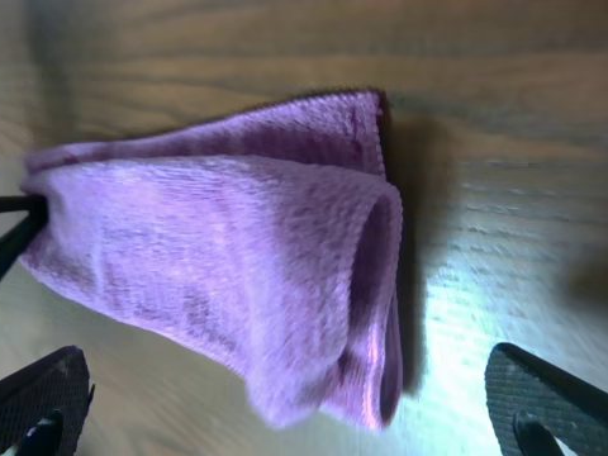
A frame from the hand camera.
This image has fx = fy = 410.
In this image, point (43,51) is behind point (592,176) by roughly 16 centimeters.
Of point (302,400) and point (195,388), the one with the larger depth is point (195,388).
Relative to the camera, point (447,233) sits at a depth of 12 centimeters.
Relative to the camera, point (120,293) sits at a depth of 23 centimeters.
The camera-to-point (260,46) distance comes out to 15 centimeters.
